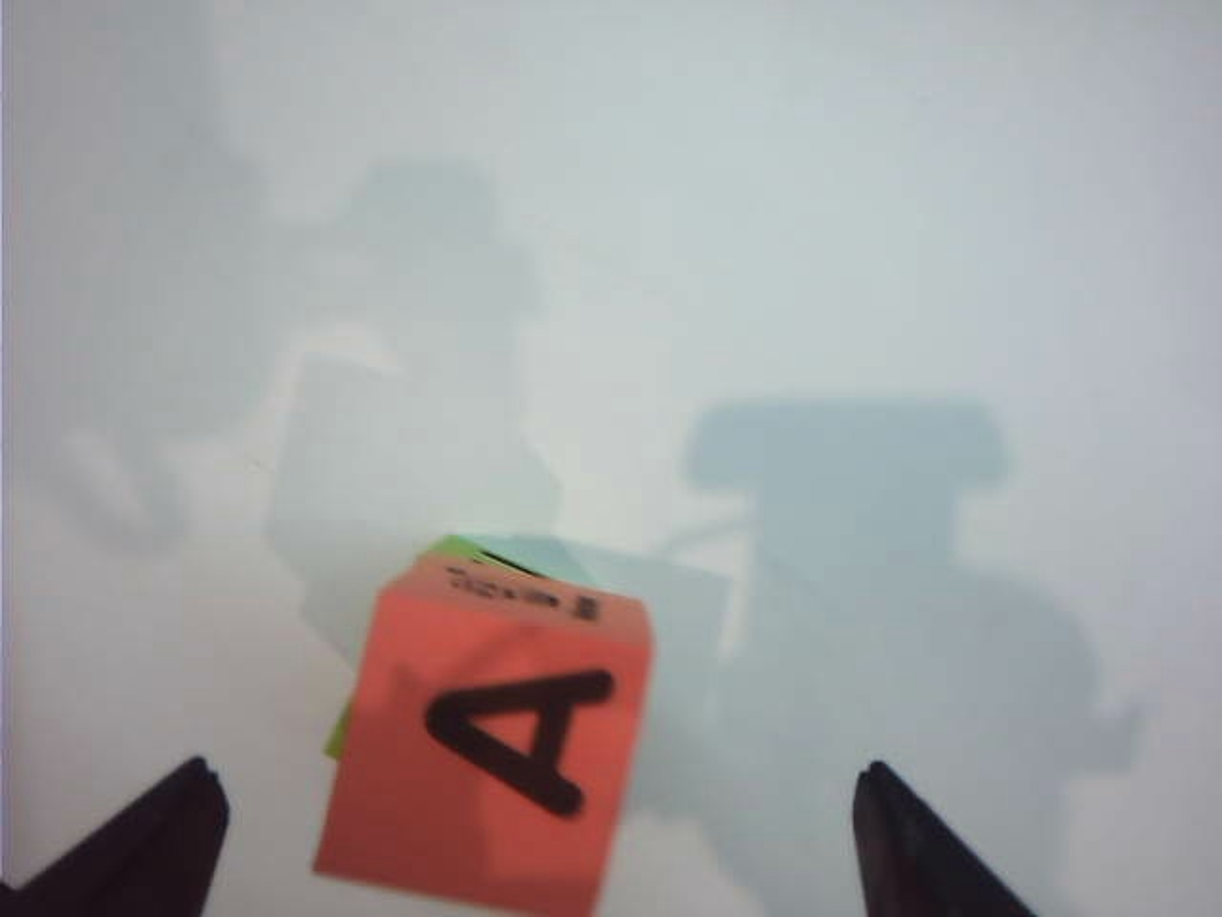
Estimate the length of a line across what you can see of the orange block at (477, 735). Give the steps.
Physical size ≈ 4.7 cm
Endpoints: (354, 706), (627, 770)
Apparent size = √((627 − 354)² + (770 − 706)²) = 280 px
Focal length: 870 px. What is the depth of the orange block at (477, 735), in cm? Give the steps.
Distance = focal length × physical size ÷ apparent size = 870 × 4.7 ÷ 280 = 14.6 cm
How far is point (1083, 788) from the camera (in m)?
0.25
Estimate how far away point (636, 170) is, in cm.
23.9
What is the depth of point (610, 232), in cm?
23.9
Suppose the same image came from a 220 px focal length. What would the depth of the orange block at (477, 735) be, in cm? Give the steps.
Distance = focal length × physical size ÷ apparent size = 220 × 4.7 ÷ 280 = 3.7 cm
